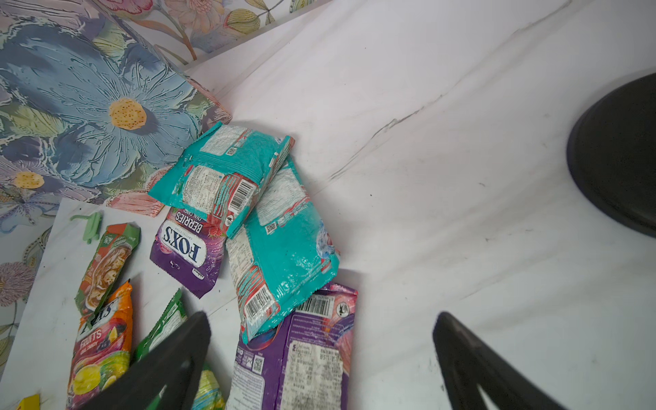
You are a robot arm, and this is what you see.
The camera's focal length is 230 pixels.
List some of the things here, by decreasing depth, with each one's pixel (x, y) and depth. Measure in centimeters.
- green plastic clip: [94, 220]; 46.4 cm
- green and brown snack packet: [118, 242]; 40.1 cm
- orange candy bag: [102, 349]; 31.8 cm
- purple candy bag: [190, 248]; 29.8 cm
- teal candy bag: [219, 178]; 26.7 cm
- green candy bag: [209, 396]; 23.7 cm
- teal candy bag: [284, 252]; 21.6 cm
- purple candy bag: [303, 362]; 19.3 cm

